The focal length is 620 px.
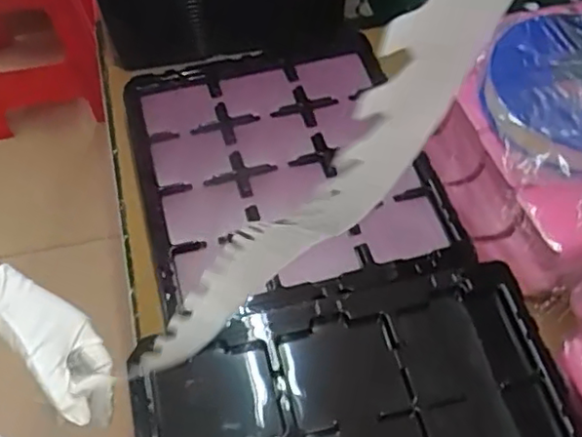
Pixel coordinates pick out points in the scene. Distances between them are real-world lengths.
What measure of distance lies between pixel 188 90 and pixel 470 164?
1.206ft

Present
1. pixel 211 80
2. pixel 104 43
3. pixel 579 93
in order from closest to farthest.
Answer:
pixel 579 93, pixel 211 80, pixel 104 43

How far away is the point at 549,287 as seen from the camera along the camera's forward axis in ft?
2.057

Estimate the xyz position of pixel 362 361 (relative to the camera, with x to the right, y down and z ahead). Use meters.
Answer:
(0.063, 0.127, 0.555)

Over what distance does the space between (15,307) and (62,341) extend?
0.050 meters

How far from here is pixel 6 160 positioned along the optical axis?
167.5 centimetres

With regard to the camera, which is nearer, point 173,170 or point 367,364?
point 367,364

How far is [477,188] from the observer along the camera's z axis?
73.6 centimetres

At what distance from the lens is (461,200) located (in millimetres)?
771

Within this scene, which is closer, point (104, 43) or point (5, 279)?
point (5, 279)

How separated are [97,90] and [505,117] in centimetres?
125.5

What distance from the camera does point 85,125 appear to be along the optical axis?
168.0cm

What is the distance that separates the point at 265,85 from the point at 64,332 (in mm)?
435

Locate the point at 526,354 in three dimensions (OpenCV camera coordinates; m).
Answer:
(0.193, 0.112, 0.518)

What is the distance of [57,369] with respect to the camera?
19.57 inches

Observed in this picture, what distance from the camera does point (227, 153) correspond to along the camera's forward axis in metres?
0.756

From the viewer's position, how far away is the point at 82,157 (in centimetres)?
167.6

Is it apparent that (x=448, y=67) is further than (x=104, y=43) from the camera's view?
No

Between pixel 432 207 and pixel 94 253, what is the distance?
1.171 metres

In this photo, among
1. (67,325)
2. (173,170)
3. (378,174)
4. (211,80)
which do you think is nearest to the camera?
(378,174)

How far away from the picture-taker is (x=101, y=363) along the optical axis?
0.523 m

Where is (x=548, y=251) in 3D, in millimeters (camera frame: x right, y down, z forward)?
(249, 32, 612)
